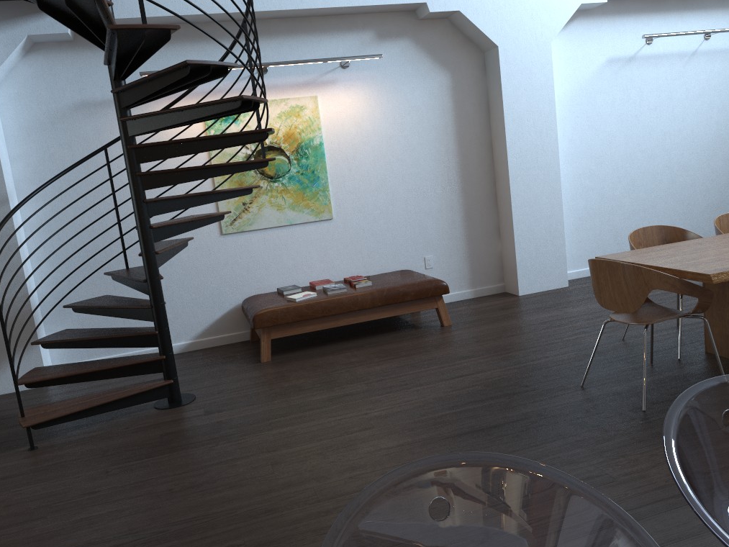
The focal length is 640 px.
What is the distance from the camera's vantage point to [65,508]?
3.25 metres

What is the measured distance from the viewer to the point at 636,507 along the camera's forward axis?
8.65 feet

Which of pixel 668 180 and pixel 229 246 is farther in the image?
pixel 668 180

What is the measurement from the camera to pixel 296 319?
5451mm

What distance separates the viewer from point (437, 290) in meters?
5.79

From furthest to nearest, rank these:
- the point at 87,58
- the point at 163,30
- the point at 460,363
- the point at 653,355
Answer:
the point at 87,58 > the point at 460,363 > the point at 653,355 > the point at 163,30

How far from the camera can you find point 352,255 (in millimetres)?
6476

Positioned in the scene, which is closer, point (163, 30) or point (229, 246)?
point (163, 30)

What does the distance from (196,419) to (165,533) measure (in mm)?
1412

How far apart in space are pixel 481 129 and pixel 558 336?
259cm

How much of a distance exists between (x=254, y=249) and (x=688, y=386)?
3.94 m

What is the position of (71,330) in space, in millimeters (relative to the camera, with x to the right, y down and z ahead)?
(-2272, 444, 4951)

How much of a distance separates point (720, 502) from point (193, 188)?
4.84 m

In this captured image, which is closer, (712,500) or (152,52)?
(712,500)

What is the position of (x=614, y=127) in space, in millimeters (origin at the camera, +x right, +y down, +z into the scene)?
(2803, -1644, 7164)

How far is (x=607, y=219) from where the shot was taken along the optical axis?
7.29 metres

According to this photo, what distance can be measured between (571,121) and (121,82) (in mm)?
4759

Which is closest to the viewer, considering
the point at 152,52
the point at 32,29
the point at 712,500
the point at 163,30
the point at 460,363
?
the point at 712,500

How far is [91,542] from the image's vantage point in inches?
114

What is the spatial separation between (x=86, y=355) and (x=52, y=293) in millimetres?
639

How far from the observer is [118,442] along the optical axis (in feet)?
13.2

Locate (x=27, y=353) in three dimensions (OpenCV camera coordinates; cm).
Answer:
(-288, 68, 545)

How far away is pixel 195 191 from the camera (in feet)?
19.6
